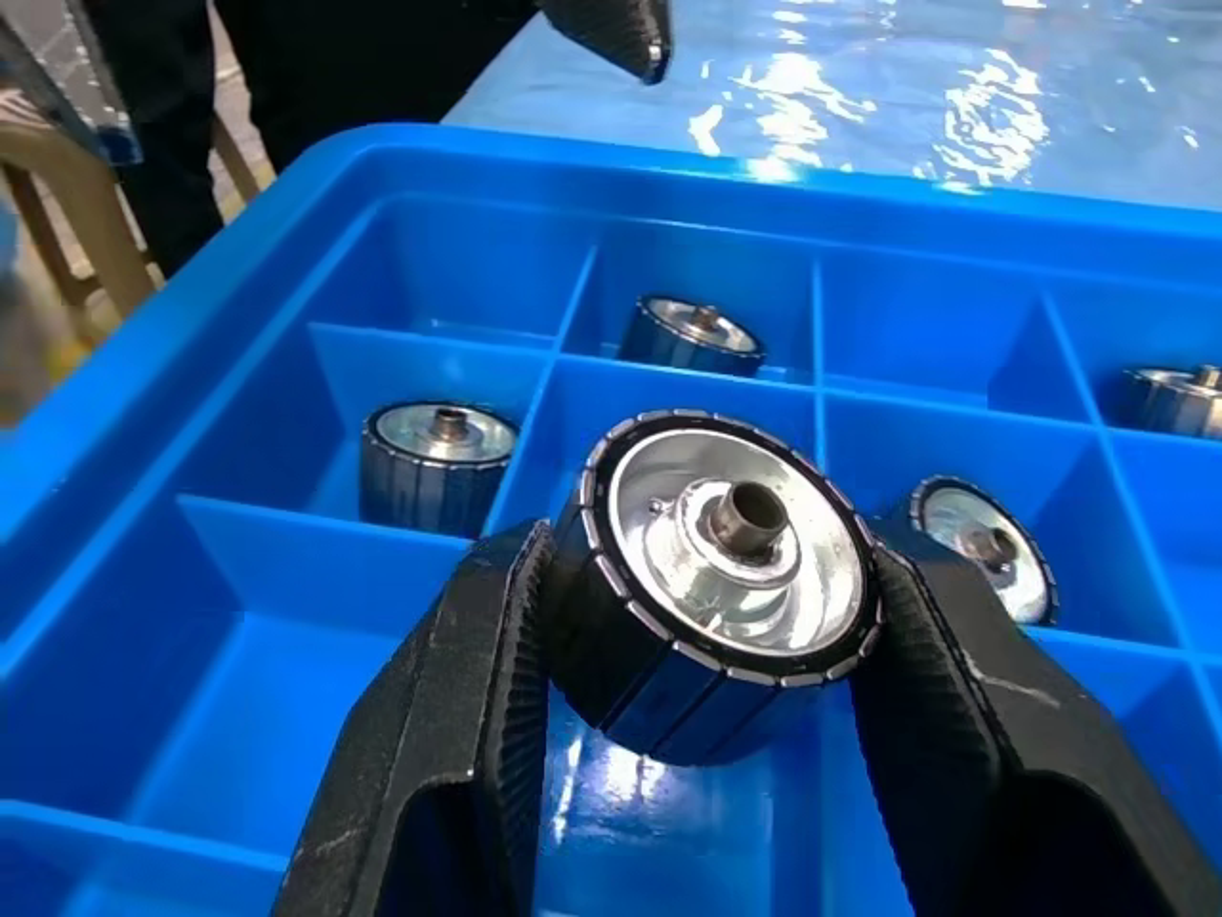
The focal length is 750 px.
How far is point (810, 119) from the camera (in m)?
0.337
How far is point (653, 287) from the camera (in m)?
0.184
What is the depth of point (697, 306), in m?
0.178
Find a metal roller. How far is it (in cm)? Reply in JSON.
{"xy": [711, 593], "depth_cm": 7.8}
